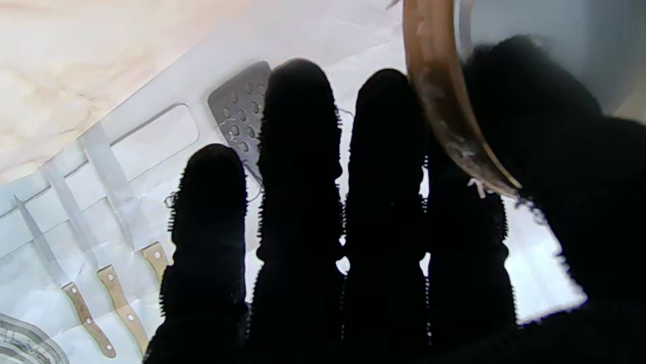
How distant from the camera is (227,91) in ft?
1.232

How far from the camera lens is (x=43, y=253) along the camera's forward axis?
555 millimetres

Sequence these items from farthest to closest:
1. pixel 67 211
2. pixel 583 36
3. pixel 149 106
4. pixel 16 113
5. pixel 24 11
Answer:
1. pixel 67 211
2. pixel 149 106
3. pixel 16 113
4. pixel 24 11
5. pixel 583 36

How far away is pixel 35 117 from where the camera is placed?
13.95 inches

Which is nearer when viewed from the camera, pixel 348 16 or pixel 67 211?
pixel 348 16

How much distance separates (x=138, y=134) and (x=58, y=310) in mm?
334

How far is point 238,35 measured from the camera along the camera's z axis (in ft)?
1.146

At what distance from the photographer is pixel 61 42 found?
0.259m

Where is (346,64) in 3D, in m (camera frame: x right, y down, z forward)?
(0.022, -0.108, 0.323)

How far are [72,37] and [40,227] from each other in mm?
400

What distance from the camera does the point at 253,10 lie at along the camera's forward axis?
1.099ft

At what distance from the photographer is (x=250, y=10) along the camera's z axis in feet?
1.102

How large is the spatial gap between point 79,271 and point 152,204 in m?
0.186

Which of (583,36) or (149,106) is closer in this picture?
(583,36)

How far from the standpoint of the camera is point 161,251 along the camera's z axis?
1.588ft

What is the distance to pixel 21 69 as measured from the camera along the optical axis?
0.267 m

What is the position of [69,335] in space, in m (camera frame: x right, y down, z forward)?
(-0.386, 0.233, 0.584)

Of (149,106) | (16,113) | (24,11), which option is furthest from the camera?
(149,106)

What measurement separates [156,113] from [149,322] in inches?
11.73

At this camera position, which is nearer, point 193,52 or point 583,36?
point 583,36

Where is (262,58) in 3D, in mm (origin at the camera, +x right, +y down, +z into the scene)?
(-58, -121, 350)

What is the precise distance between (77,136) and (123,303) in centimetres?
23.7
